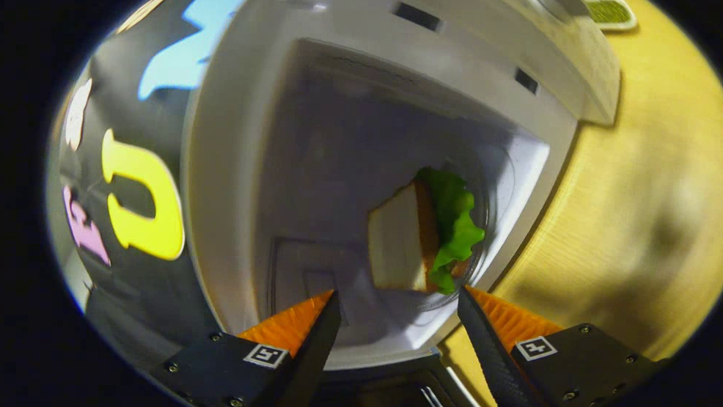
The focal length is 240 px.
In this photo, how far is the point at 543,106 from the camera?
0.103 metres

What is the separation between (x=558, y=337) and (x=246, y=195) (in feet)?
0.468

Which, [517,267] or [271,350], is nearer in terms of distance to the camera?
[271,350]

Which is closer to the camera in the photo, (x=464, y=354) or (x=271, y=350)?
(x=271, y=350)

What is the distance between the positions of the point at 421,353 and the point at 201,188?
28.2cm

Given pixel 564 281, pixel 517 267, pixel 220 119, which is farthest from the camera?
pixel 517 267

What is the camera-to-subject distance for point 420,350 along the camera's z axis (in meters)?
0.220

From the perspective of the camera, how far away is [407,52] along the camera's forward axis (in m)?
0.074

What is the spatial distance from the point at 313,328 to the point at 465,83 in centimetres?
15.2

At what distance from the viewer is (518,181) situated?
15.4cm

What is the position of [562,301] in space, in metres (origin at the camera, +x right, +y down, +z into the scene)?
(0.173, 0.104, 0.134)

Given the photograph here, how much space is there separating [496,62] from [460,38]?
0.026 m

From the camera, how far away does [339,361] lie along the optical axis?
0.579 ft

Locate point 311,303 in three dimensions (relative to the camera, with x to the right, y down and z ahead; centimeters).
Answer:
(-3.2, 6.8, 12.8)

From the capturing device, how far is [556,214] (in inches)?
6.23

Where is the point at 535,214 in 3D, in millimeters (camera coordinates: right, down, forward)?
(145, 12, 158)

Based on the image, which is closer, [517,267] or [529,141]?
[529,141]

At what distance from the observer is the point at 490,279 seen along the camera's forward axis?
18.9 centimetres

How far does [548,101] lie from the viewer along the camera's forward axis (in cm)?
10.1

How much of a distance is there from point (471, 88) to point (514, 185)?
108 mm

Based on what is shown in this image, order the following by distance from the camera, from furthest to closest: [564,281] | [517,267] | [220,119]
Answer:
1. [517,267]
2. [564,281]
3. [220,119]

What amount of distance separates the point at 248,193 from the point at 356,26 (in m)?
0.083

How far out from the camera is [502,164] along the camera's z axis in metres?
0.167
